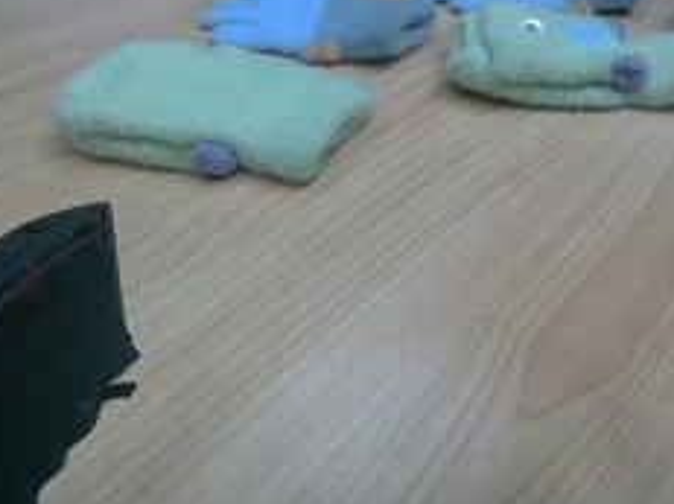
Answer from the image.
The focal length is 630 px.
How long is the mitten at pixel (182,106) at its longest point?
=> 11.0 centimetres
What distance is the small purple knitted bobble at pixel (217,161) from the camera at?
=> 22.4 centimetres
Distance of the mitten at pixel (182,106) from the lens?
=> 23.4 centimetres
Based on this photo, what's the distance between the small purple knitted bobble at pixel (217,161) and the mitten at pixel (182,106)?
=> 2.8 centimetres
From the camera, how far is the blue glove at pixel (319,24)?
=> 31.9 centimetres
